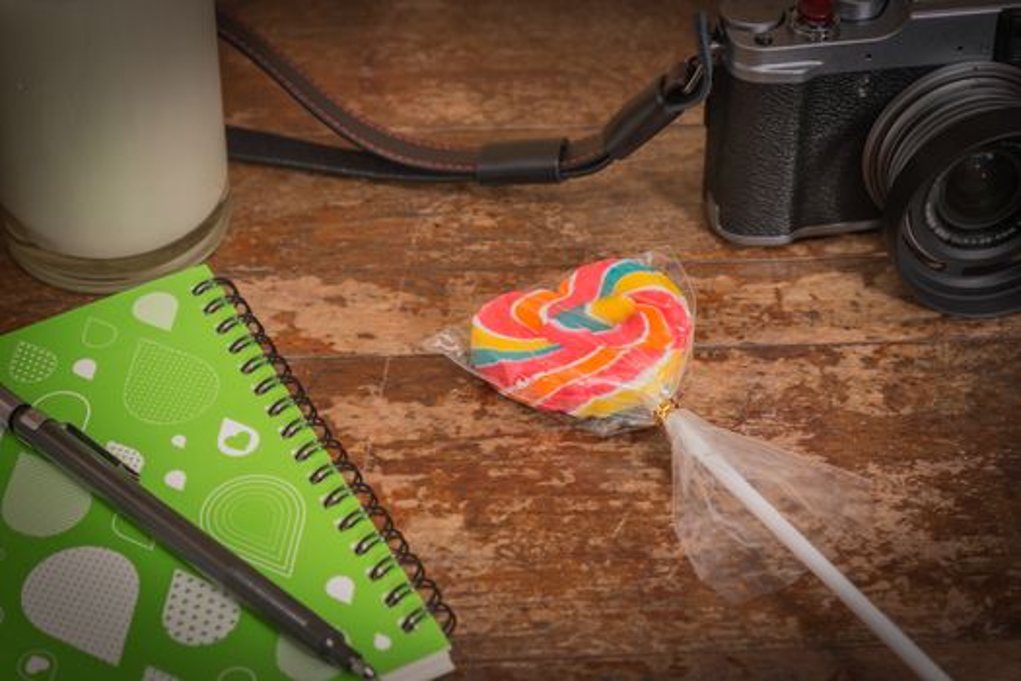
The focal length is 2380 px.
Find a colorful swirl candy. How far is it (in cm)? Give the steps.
Pixel: (586, 341)
Edges: (471, 355), (691, 327)
Span in pixels = sqrt((691 - 471)**2 + (355 - 327)**2) = 222 px
Physical span ~ 5.6 cm
Depth = focal length * physical span / span in pixels = 2380 * 5.6 / 222 = 60.0 cm
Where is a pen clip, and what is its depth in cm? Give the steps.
Pixel: (102, 452)
Edges: (65, 425), (137, 477)
Span in pixels = sqrt((137 - 65)**2 + (477 - 425)**2) = 89 px
Physical span ~ 2.2 cm
Depth = focal length * physical span / span in pixels = 2380 * 2.2 / 89 = 58.8 cm
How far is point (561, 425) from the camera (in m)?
0.60
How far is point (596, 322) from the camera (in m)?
0.61
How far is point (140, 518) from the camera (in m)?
0.56
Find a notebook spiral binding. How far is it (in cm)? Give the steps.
Pixel: (333, 452)
Edges: (209, 281), (446, 631)
Span in pixels = sqrt((446 - 209)**2 + (631 - 281)**2) = 423 px
Physical span ~ 10.3 cm
Depth = focal length * physical span / span in pixels = 2380 * 10.3 / 423 = 58.0 cm
